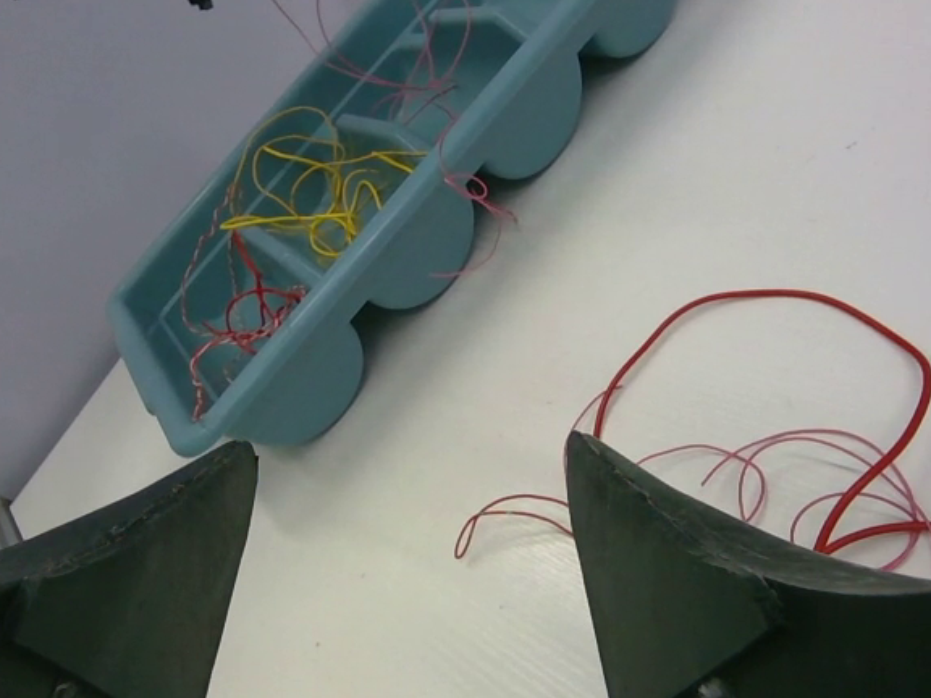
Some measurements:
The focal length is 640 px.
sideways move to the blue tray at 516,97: right: 6 centimeters
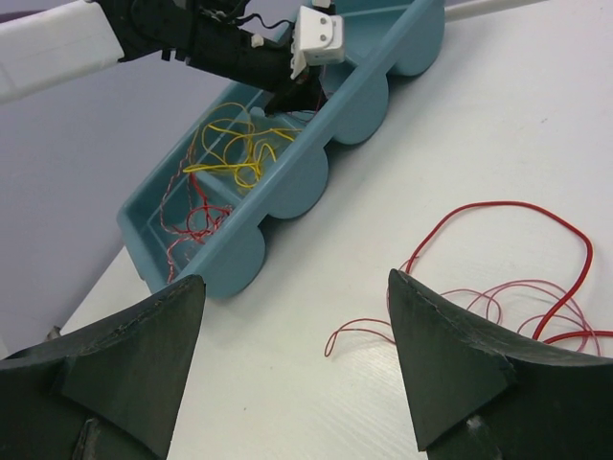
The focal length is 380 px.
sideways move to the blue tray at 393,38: right: 10 centimeters
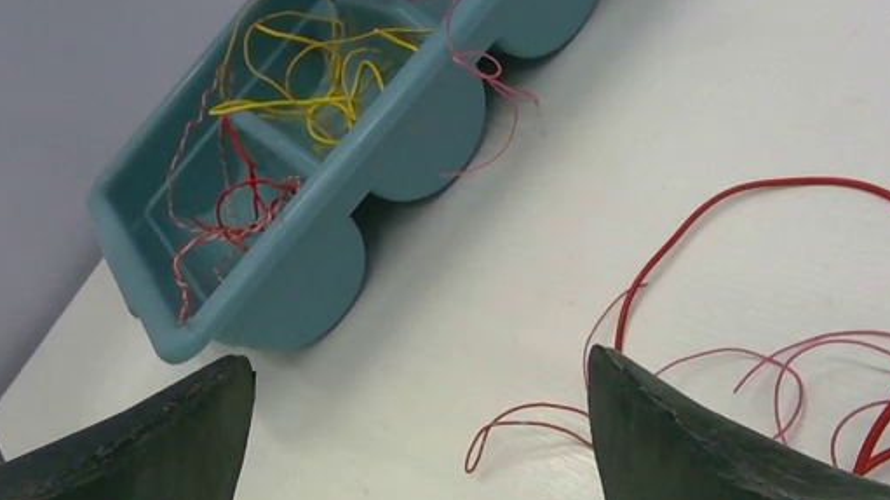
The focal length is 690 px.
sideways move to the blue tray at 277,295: left: 9 centimeters
